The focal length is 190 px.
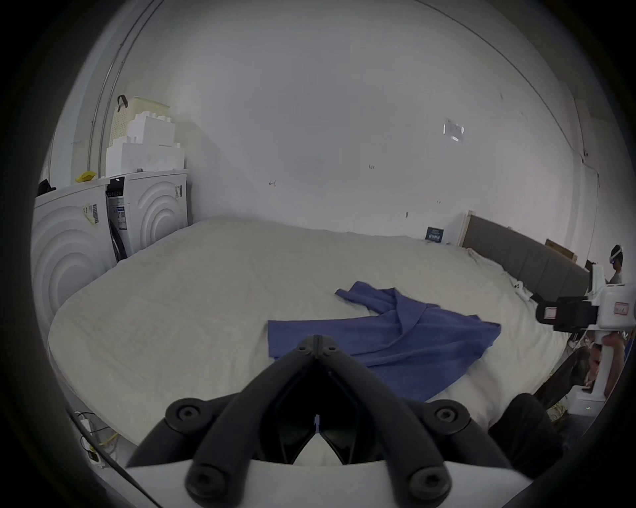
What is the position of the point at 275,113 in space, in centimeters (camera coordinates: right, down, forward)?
(-28.1, -93.5, 99.3)

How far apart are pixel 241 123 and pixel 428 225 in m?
1.585

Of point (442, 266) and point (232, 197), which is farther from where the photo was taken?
point (232, 197)

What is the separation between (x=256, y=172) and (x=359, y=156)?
69.8 cm

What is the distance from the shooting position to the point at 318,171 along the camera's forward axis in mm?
1163

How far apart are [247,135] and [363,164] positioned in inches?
31.76

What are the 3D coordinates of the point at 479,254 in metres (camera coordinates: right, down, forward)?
(1.217, -0.001, 1.078)

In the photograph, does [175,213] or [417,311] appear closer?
[417,311]

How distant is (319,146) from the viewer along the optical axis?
1098mm

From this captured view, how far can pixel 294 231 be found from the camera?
1.063 metres

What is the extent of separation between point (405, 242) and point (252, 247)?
94.1 centimetres

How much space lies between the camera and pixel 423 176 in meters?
1.191

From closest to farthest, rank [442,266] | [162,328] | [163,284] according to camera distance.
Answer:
1. [162,328]
2. [163,284]
3. [442,266]

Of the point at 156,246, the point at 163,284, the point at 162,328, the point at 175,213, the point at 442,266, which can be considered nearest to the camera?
the point at 162,328

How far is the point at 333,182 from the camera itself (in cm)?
119.4

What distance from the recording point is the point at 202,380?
0.750ft

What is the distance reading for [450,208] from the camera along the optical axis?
4.226ft

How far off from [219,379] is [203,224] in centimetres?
96.5

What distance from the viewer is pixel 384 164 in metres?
1.157

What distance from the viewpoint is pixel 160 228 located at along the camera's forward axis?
2.645 ft

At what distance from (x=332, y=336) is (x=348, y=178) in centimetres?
108.1

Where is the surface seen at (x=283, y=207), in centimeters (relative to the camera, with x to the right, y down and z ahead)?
(-23.9, -32.1, 124.1)
